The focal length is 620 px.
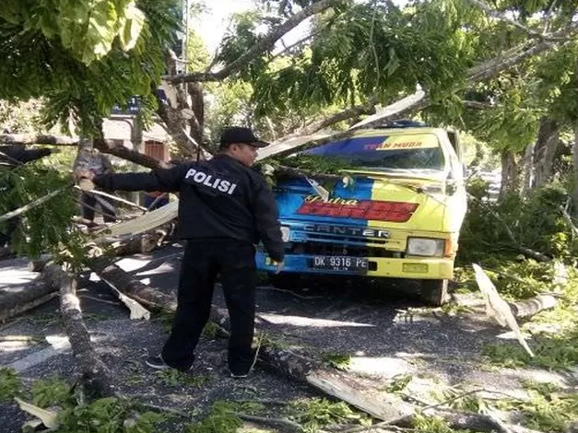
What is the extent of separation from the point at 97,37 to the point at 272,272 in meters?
5.10

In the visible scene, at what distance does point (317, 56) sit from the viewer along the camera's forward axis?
4396 millimetres

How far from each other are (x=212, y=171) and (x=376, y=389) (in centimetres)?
178

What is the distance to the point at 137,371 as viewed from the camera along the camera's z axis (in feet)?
14.1

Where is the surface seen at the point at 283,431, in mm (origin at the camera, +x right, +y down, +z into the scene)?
(-30, 1193, 3444)

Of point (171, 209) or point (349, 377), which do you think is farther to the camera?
point (171, 209)

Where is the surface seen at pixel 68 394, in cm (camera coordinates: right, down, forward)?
(-119, 96, 337)

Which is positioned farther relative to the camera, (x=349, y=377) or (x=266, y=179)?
(x=266, y=179)

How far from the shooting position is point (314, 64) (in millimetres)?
4541

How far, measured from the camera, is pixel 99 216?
31.9ft

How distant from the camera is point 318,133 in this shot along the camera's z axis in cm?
743

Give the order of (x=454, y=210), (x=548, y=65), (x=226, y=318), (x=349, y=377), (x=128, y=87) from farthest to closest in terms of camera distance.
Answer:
(x=548, y=65)
(x=454, y=210)
(x=226, y=318)
(x=349, y=377)
(x=128, y=87)

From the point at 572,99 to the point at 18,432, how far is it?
8.77 m

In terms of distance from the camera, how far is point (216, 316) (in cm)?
510

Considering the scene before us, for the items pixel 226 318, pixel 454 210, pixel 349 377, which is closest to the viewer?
pixel 349 377

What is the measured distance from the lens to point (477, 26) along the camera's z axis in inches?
334

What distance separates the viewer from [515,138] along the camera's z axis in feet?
19.5

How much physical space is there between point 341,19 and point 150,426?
2780mm

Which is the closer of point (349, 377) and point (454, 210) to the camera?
point (349, 377)

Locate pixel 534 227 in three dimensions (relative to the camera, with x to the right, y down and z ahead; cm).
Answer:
(345, 15, 867)

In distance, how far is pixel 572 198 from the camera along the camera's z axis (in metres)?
9.78

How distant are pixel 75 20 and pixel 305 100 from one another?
3.17 m

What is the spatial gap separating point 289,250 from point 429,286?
4.91 feet
